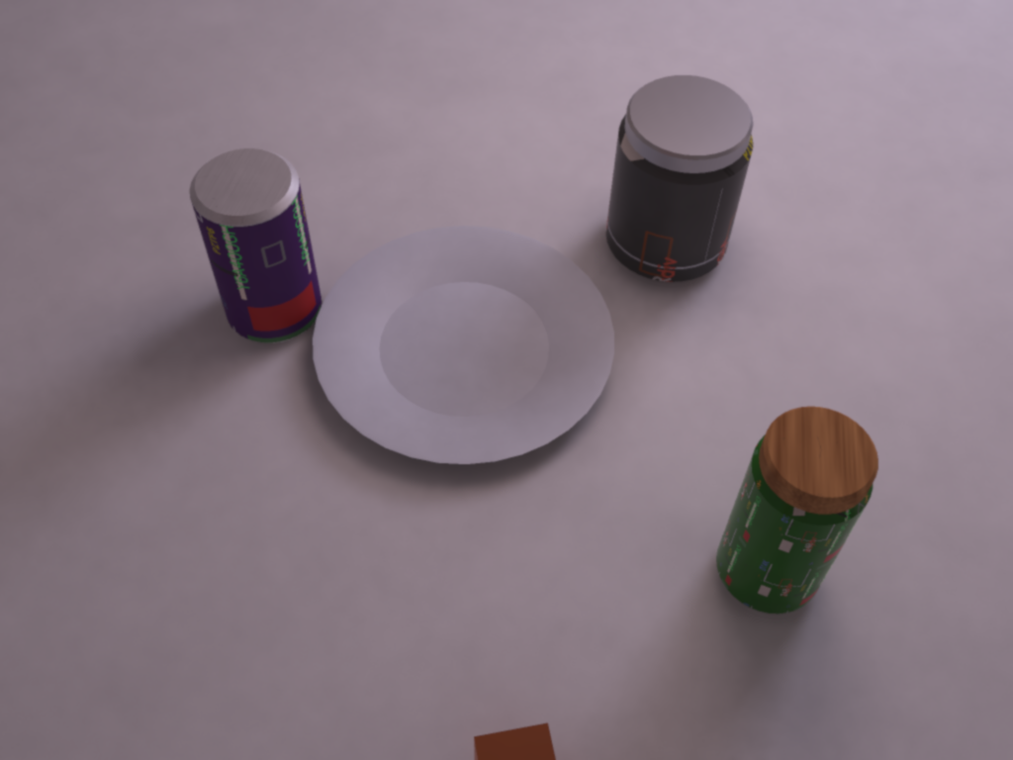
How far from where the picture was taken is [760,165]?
0.853m

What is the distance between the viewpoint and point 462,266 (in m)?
0.776

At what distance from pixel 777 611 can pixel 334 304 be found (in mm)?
350

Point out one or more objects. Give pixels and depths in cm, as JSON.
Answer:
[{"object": "can", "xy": [258, 243], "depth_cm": 66.1}]

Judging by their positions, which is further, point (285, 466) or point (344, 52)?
point (344, 52)

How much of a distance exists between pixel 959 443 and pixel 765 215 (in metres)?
0.225

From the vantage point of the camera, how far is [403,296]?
0.763 m

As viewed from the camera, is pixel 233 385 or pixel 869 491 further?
pixel 233 385

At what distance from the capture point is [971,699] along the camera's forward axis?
1.988ft

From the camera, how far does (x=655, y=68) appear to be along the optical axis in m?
0.921

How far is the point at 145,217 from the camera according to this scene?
0.811 metres

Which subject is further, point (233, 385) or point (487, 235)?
point (487, 235)

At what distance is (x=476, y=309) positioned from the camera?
0.759 m

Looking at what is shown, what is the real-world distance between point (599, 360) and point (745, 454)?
11.2cm

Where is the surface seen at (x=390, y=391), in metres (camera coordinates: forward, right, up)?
(0.715, -0.076, -0.007)

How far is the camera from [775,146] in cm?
86.6

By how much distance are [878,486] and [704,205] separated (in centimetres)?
21.1

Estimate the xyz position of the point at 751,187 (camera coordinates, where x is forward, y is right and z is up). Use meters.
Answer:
(0.839, 0.188, 0.148)
